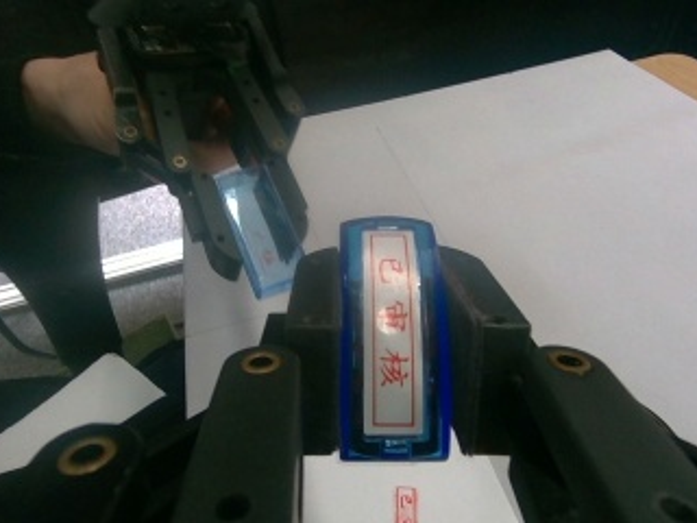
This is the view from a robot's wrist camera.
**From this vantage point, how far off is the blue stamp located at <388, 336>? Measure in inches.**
3.3 in

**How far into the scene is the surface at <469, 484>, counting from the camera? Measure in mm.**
240 mm

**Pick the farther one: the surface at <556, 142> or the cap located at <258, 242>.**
the surface at <556, 142>

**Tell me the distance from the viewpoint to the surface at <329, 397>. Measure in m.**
0.077 m

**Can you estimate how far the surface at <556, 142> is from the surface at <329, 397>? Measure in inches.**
16.7 in

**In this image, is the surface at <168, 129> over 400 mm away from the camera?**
nope

